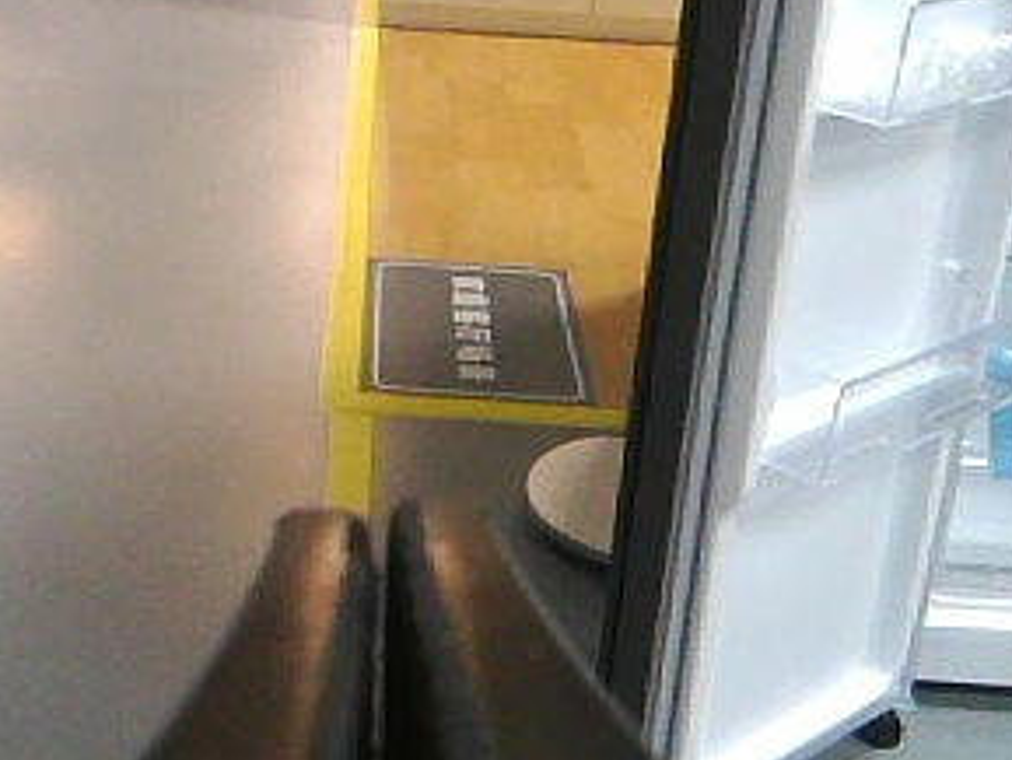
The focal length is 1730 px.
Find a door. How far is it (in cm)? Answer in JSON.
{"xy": [838, 327], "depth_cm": 128.0}
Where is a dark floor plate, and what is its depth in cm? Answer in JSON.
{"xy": [481, 330], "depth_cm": 236.0}
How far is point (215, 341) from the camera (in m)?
2.278
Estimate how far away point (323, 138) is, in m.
3.079
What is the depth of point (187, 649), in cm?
165.3
